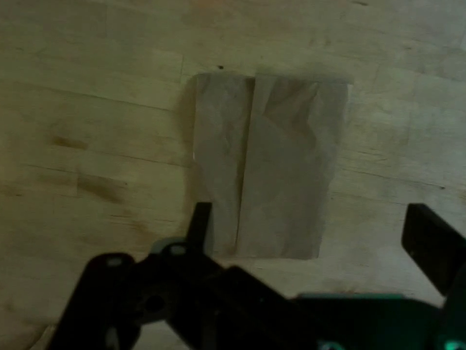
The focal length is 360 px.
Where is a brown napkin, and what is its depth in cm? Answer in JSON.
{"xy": [298, 106], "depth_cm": 29.8}
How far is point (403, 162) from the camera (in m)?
0.322
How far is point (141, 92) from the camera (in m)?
0.291
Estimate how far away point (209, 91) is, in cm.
29.1
